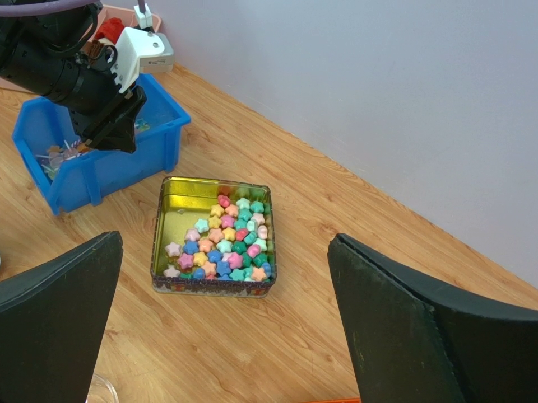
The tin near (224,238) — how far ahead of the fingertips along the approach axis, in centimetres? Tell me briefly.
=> 22.8cm in the pointing direction.
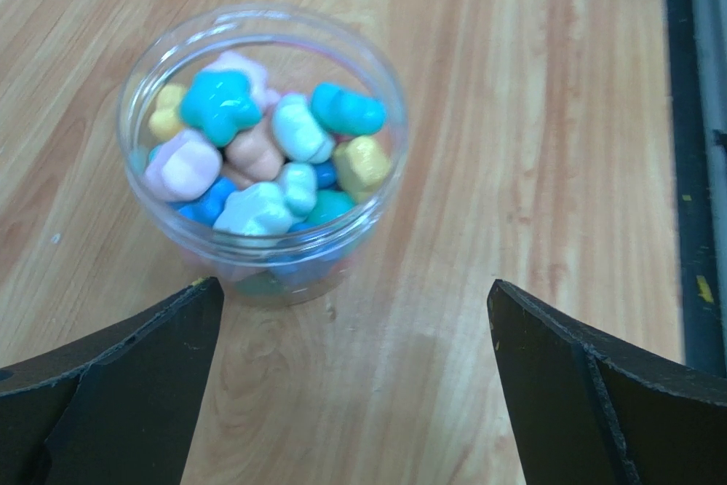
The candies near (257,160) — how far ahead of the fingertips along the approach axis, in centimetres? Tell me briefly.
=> 2.7cm in the pointing direction.
